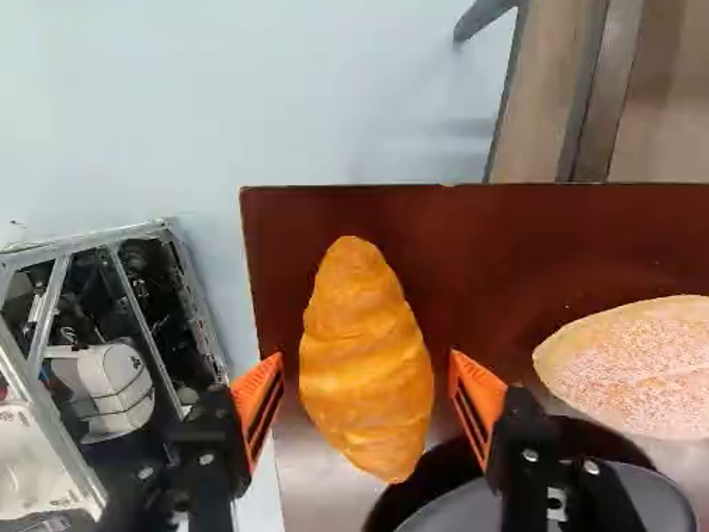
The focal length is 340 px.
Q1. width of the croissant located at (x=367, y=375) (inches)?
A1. 2.4 in.

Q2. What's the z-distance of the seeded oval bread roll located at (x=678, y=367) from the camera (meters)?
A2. 0.137 m.

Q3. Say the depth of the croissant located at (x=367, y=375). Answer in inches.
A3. 5.8 in.

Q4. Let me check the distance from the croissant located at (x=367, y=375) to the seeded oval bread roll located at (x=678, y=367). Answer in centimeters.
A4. 13.0 cm.

